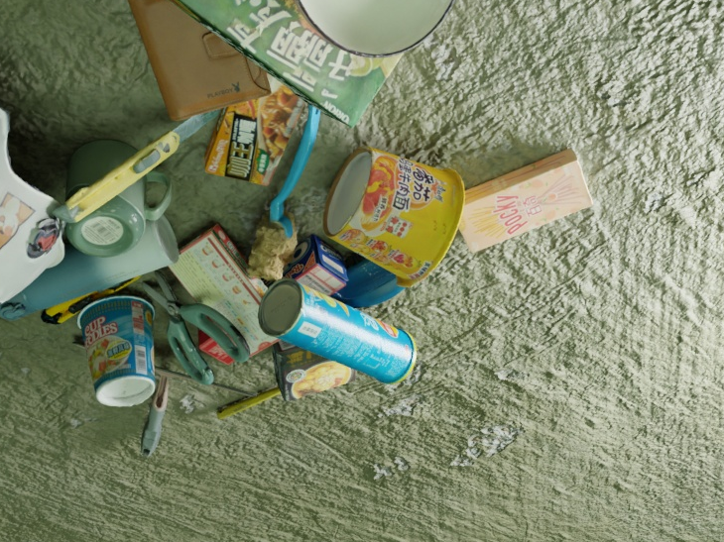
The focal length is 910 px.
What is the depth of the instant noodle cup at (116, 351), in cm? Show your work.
Opposite edges: (118, 294), (117, 406)
Physical size across the view ~ 13.7 cm
Apparent size = sqrt((118 - 117)**2 + (406 - 294)**2) = 112 px
Distance from the camera = focal length * physical size / apparent size = 910 * 13.7 / 112 = 111.3 cm
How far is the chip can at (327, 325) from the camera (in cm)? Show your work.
Opposite edges: (262, 299), (413, 366)
Physical size across the view ~ 19.6 cm
Apparent size = sqrt((413 - 262)**2 + (366 - 299)**2) = 165 px
Distance from the camera = focal length * physical size / apparent size = 910 * 19.6 / 165 = 108.1 cm
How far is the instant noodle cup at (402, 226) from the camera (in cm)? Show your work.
Opposite edges: (326, 199), (456, 235)
Physical size across the view ~ 14.7 cm
Apparent size = sqrt((456 - 326)**2 + (235 - 199)**2) = 135 px
Distance from the camera = focal length * physical size / apparent size = 910 * 14.7 / 135 = 99.1 cm
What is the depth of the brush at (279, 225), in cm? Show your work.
Opposite edges: (321, 112), (254, 278)
Physical size across the view ~ 19.8 cm
Apparent size = sqrt((321 - 254)**2 + (278 - 112)**2) = 179 px
Distance from the camera = focal length * physical size / apparent size = 910 * 19.8 / 179 = 100.7 cm
